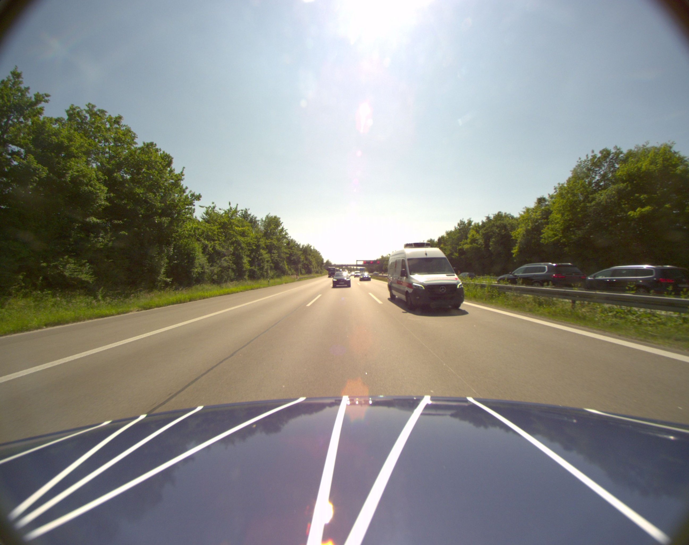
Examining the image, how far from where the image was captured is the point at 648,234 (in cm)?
2439

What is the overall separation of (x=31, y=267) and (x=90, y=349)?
9.98 meters

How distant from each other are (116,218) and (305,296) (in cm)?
1410

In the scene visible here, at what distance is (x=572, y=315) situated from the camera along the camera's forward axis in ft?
24.6

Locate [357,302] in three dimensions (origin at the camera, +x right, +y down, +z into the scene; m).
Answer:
(0.63, 1.48, 13.32)

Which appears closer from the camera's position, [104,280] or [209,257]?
[104,280]

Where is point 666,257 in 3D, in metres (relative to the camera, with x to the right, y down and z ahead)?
(29.76, -1.60, 22.45)

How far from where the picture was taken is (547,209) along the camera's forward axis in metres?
36.8

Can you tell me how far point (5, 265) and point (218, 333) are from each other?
36.4ft

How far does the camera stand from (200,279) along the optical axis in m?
23.5

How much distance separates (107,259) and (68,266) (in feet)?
9.02

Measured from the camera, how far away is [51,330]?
8490 millimetres

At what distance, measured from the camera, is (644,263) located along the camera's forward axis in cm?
2530

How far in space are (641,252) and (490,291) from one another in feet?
87.6

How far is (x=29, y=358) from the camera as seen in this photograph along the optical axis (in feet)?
17.8

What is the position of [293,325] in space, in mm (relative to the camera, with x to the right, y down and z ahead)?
(-1705, 1650, 7911)

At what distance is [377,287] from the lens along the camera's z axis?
2336 cm

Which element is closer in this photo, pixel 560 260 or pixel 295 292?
pixel 295 292

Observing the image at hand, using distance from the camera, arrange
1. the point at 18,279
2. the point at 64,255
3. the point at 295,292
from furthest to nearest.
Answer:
the point at 295,292 → the point at 64,255 → the point at 18,279

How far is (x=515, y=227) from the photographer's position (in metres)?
45.2

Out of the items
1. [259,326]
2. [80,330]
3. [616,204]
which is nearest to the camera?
[259,326]

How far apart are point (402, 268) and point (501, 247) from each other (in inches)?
1582

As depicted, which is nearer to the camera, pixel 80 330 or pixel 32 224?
pixel 80 330
